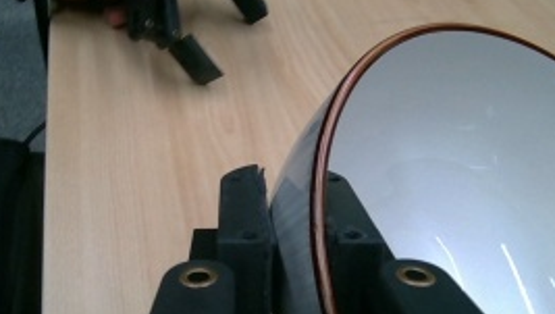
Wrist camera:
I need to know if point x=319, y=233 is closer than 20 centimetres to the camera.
Yes.
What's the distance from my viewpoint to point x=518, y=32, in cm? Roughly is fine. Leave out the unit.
46
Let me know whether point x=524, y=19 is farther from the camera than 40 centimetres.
Yes.
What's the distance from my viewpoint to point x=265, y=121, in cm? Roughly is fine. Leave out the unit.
34
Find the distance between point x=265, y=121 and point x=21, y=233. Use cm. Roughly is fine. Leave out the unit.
19
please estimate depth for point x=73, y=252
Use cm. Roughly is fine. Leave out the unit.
25
